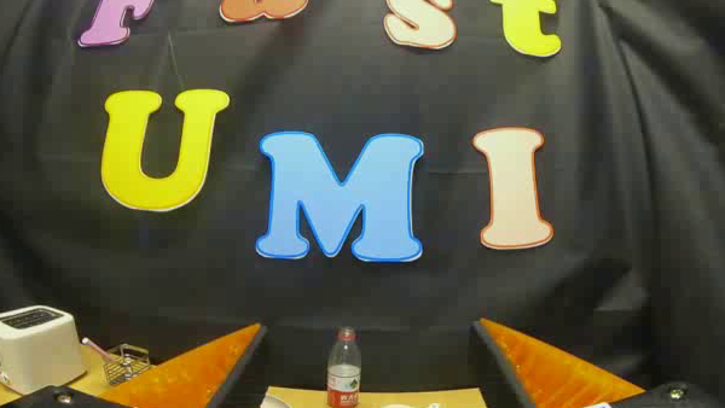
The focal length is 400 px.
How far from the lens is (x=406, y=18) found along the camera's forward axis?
0.85m

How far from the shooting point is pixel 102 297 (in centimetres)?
75.5

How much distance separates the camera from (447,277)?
0.79 meters

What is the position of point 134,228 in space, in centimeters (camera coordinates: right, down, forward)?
(-52.4, 7.6, 78.2)

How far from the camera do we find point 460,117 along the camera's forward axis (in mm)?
826

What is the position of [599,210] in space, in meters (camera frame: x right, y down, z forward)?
(0.535, 0.029, 0.756)

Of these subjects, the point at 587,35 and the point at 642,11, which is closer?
the point at 642,11

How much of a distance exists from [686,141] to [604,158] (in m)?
0.21

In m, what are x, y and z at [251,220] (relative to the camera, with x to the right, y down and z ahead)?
(-0.237, 0.042, 0.805)

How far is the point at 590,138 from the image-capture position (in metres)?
0.79

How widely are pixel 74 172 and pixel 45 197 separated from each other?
4.53 inches

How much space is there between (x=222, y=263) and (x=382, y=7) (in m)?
0.80

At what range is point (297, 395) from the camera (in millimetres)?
734

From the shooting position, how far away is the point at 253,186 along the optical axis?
2.662 feet

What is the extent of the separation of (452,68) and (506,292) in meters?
0.59

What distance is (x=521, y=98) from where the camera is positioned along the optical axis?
82.5cm

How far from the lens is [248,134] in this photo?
81.9cm

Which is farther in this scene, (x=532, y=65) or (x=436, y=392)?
(x=532, y=65)

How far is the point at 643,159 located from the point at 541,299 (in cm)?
42.4

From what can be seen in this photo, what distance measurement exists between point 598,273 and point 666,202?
0.757 ft
